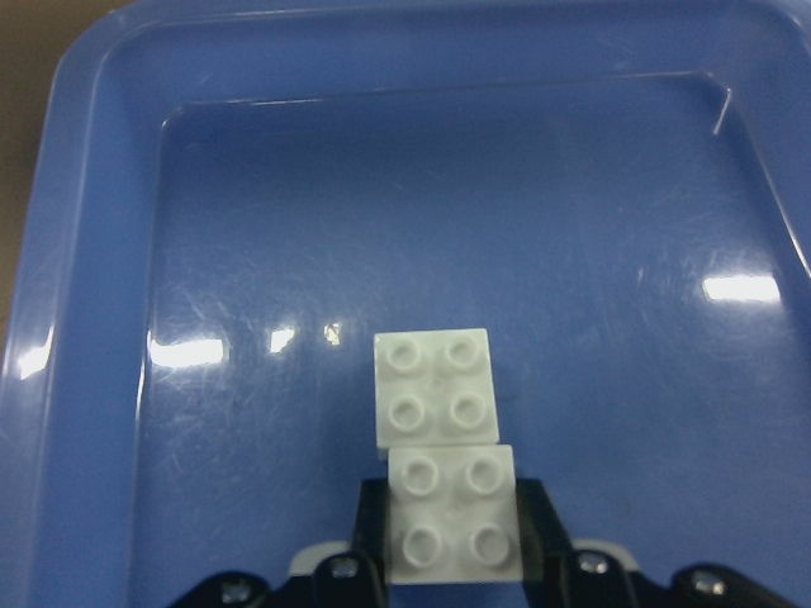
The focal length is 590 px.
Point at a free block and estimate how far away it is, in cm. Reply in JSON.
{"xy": [435, 388], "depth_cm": 15.8}
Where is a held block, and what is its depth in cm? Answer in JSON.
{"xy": [450, 513], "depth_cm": 14.4}
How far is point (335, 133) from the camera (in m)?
0.22
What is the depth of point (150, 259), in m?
0.19
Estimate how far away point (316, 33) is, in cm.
20.5
